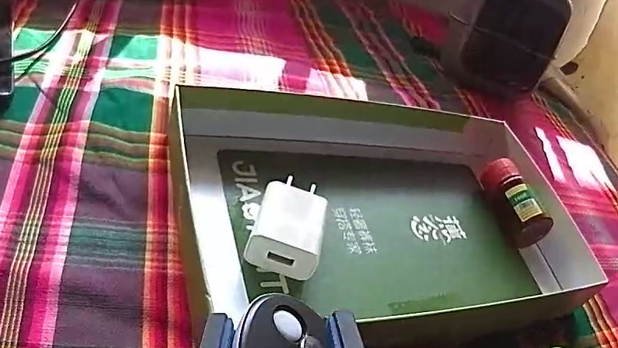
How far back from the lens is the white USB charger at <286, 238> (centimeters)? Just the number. 21.5
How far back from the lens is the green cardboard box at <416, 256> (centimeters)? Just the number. 26.1
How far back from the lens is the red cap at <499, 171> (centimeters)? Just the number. 30.3
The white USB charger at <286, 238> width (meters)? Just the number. 0.031
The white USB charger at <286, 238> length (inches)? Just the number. 1.7
